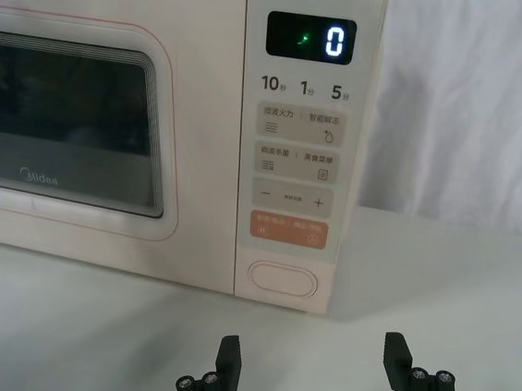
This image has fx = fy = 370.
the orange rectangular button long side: 6 cm
